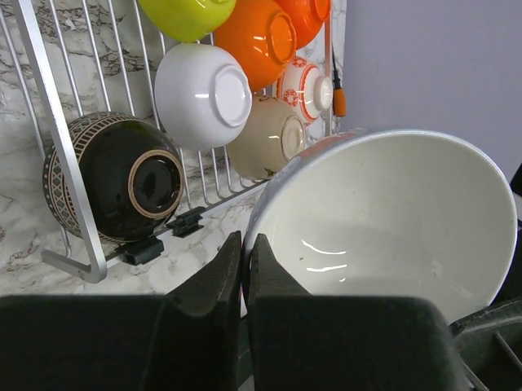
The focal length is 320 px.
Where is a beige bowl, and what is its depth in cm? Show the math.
Position in the image: (271, 138)
Opposite edges: (248, 179), (287, 106)
Apparent size = √((287 - 248)² + (179 - 106)²) = 83 px
True size ≈ 10.4 cm
Distance = focal length × true size / apparent size = 320 × 10.4 / 83 = 40.1 cm
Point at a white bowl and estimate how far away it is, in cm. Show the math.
Position in the image: (201, 91)
Opposite edges: (203, 45), (203, 148)
Apparent size = 148 - 45 = 103 px
True size ≈ 9.9 cm
Distance = focal length × true size / apparent size = 320 × 9.9 / 103 = 30.8 cm
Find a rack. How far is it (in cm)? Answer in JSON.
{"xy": [214, 187], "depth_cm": 45.4}
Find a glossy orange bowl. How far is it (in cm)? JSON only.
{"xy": [258, 32], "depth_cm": 34.8}
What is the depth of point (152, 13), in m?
0.282
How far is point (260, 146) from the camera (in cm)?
38.5
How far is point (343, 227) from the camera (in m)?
0.180
